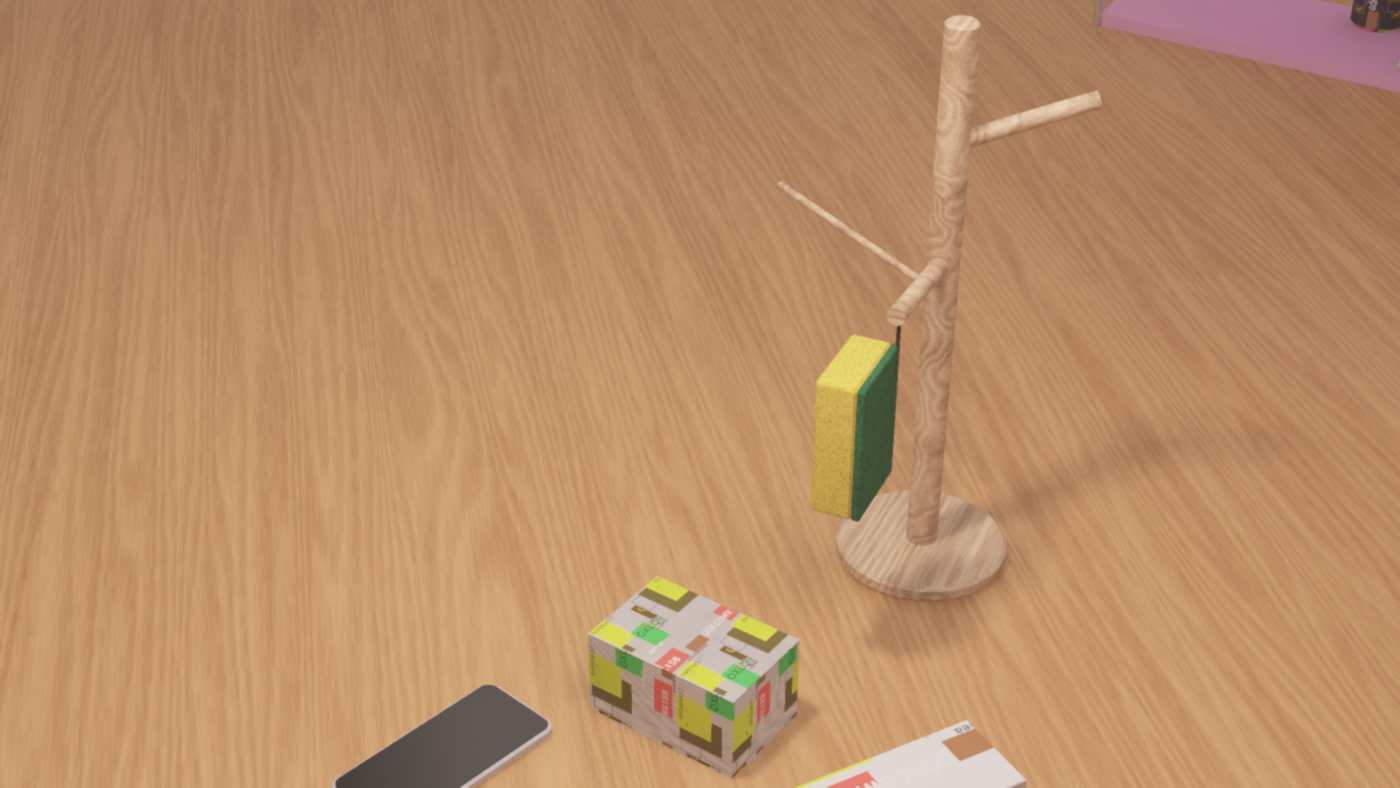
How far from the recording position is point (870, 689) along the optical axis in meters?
1.413

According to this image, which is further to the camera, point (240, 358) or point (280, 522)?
point (240, 358)

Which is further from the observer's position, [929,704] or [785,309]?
[785,309]

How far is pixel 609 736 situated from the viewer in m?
1.370

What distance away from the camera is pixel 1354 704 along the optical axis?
1402 millimetres

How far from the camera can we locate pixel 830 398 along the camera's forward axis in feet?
4.290

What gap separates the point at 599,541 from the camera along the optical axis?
1.565m

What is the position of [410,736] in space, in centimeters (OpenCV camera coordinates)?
(-20.1, 23.8, 135.7)

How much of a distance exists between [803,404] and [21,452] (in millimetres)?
678

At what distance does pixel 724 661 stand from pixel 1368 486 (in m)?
0.632

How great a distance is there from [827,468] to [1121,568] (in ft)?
1.074

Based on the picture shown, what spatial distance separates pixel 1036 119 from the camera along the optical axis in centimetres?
135.8

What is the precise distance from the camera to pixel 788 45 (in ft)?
8.052

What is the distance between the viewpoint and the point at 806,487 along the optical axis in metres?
1.630

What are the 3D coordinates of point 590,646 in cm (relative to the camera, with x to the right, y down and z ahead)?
(-7.6, 17.6, 136.2)

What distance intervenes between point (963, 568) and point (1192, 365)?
41.3 centimetres

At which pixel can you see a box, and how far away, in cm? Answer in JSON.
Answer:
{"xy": [694, 675], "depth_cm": 131.9}
